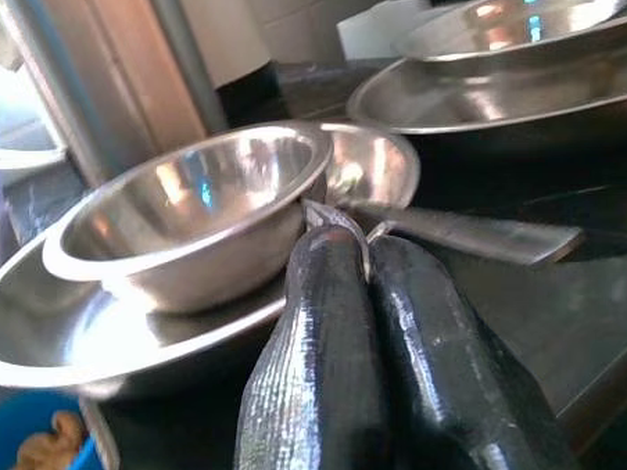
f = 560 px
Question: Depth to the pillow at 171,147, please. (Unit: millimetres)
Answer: I can't spot any pillow.

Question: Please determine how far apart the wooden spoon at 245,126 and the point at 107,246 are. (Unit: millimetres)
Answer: This photo doesn't show any wooden spoon.

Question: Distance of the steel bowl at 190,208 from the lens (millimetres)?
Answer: It's about 247 mm away.

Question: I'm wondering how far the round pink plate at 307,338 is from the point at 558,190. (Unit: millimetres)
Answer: I can't answer that: there isn't a round pink plate in the photo.

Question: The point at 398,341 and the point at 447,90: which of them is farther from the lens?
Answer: I think the point at 447,90.

